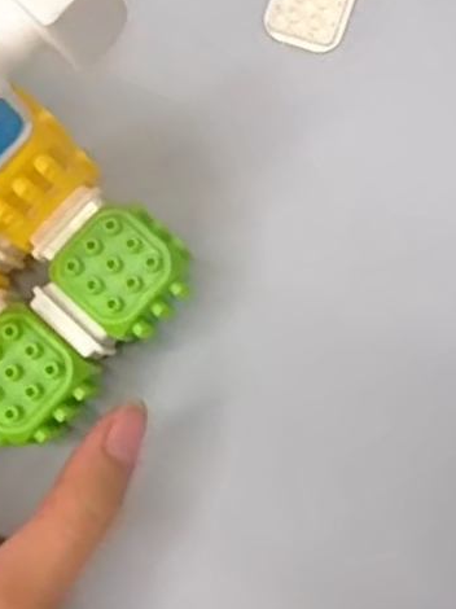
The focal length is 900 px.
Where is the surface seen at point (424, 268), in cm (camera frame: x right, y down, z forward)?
(6.8, -1.2, 30.9)

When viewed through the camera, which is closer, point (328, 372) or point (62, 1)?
point (62, 1)

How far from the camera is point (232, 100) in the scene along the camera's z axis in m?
0.312

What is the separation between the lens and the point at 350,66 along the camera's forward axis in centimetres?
31.1

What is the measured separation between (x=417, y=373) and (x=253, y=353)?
5.5 cm

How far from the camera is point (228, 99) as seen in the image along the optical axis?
0.312 metres

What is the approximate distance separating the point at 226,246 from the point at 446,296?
77 mm

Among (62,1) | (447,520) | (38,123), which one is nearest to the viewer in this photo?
(62,1)

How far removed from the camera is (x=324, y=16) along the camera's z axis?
0.303 metres

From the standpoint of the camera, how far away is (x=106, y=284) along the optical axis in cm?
26.1

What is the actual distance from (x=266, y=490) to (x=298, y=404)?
29 mm

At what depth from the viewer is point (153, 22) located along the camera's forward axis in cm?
31.1

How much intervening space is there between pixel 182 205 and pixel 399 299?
0.265 feet

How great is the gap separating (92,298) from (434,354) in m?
0.117

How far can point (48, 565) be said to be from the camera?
24.3 centimetres

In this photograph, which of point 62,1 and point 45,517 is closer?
point 62,1

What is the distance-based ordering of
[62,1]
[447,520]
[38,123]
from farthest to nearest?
[447,520] > [38,123] > [62,1]

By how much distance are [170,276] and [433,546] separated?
0.120 metres

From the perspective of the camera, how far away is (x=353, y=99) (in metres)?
0.312

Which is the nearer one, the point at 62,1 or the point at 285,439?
the point at 62,1

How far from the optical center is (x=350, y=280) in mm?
307

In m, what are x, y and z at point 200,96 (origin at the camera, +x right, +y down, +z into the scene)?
(-0.010, -0.073, 0.311)

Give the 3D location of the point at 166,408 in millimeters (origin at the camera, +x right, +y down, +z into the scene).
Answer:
(-19, 33, 298)
